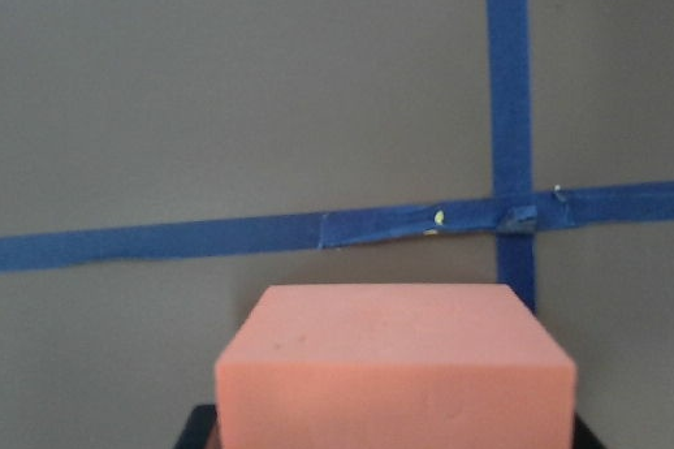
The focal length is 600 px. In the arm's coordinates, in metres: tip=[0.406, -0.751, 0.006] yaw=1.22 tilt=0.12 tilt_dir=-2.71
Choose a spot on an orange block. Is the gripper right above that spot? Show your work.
Orange block: pixel (374, 400)
Going straight down, the gripper lands at: (377, 418)
Offset right in the picture ≈ 0.001 m
Offset up in the picture ≈ 0.027 m
Picture right, in the arm's axes = (cos(yaw), sin(yaw)) = (cos(1.22), sin(1.22)) = (0.344, 0.939)
Picture up, in the arm's axes = (-sin(yaw), cos(yaw)) = (-0.939, 0.344)
Move = offset right × picture right + offset up × picture up = 0.001 × (0.344, 0.939) + 0.027 × (-0.939, 0.344) = (-0.025, 0.010) m
New position = tip + move = (0.406, -0.751) + (-0.025, 0.010) = (0.381, -0.741) m
Length of the move = √((-0.025)² + 0.010²) = 0.027 m
Lined up (within 0.02 m)? 0.027 ≥ 0.02, so no
